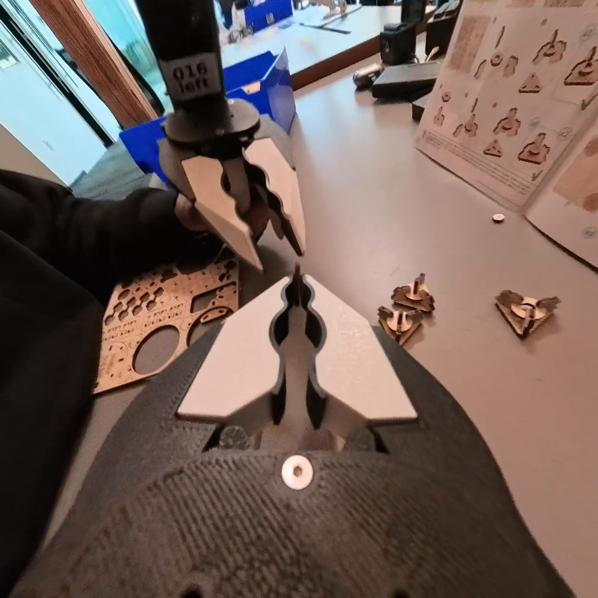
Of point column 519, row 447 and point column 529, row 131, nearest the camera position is point column 519, row 447.
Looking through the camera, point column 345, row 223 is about 11.0 inches away.
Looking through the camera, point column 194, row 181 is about 6.6 inches away.
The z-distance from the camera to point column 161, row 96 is 151.9 inches.
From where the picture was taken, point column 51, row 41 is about 146.4 inches away.
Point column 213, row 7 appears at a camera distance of 6.0 inches.
